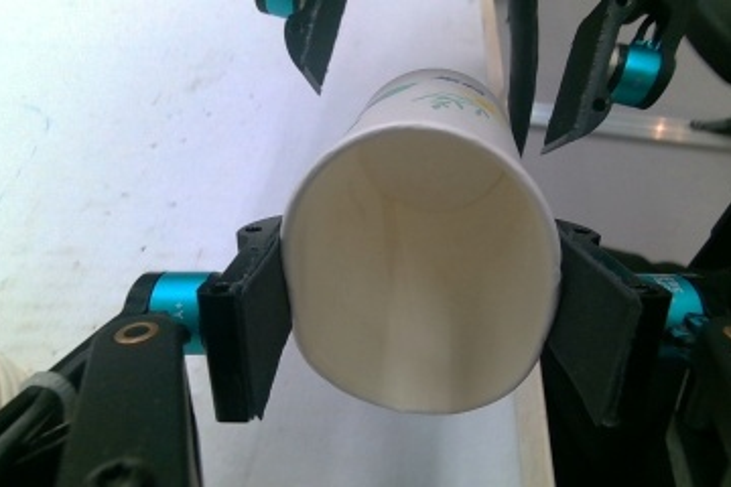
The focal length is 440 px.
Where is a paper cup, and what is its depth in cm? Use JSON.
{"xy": [419, 240], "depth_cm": 13.4}
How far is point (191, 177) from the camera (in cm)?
27.3
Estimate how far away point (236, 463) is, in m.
0.184
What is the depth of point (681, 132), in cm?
108.0
